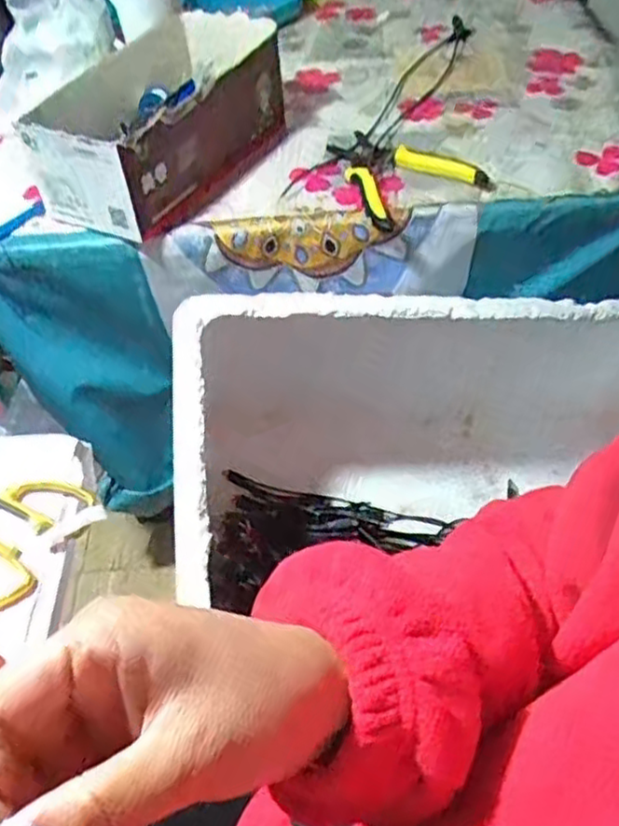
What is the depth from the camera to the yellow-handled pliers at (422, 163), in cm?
70.2
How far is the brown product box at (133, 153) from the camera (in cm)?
70.4
